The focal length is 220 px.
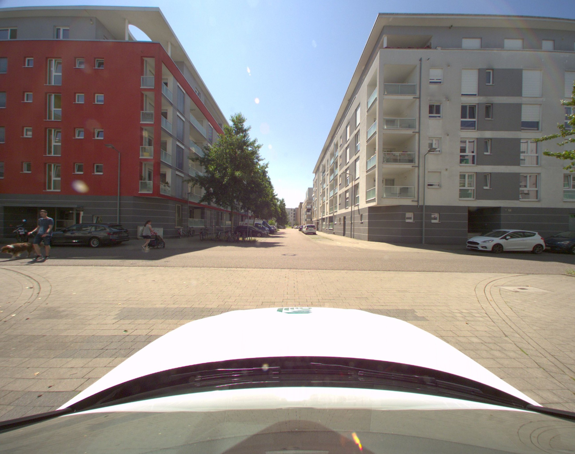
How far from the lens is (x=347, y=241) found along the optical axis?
1898 cm

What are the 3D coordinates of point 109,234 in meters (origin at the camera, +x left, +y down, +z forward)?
(11.07, 0.55, 13.10)

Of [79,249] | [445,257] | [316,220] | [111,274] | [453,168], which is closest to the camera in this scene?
[111,274]

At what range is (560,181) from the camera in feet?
57.8

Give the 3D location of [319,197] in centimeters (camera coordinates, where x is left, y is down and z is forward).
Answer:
(-745, -749, 5819)

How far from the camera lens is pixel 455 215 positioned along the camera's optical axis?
17.6 m

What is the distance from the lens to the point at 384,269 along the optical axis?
753 cm

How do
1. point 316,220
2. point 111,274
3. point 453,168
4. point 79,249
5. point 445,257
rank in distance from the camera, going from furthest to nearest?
point 316,220
point 453,168
point 79,249
point 445,257
point 111,274

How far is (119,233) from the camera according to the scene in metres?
13.6

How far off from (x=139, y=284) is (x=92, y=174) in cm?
1827

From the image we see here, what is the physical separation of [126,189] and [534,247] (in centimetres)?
2898

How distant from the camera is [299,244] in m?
16.8

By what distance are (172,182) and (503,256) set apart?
24.7 metres

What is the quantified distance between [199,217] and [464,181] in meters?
28.1

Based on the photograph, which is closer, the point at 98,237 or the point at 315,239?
the point at 98,237

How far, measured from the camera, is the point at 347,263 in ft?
27.4

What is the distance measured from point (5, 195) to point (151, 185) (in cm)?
1075

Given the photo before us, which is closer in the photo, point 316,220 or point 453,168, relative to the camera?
point 453,168

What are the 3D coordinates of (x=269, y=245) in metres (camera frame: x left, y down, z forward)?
(1.65, 1.47, 15.99)

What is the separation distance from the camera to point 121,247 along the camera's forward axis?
13134 millimetres

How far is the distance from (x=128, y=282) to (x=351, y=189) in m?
23.3

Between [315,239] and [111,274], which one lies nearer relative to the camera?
[111,274]

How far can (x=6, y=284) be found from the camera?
17.1ft
